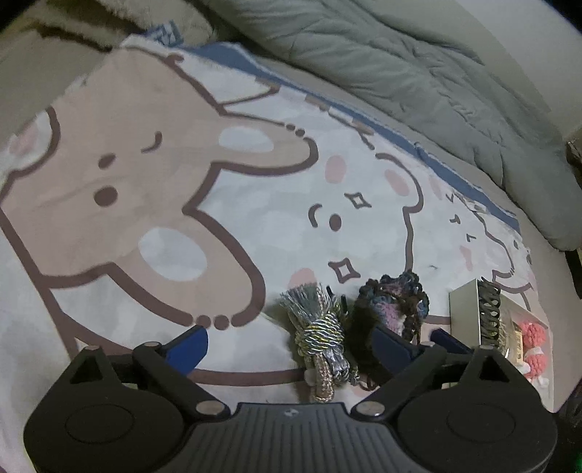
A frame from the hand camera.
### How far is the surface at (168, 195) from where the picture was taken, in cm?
around 23.4 centimetres

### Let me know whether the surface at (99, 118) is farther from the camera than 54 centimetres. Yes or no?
no

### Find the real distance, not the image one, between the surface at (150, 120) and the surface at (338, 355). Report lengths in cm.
around 32.0 centimetres

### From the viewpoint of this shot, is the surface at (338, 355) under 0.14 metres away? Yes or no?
no

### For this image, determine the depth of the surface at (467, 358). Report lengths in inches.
around 3.2 inches

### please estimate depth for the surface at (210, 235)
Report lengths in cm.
around 23.4 centimetres

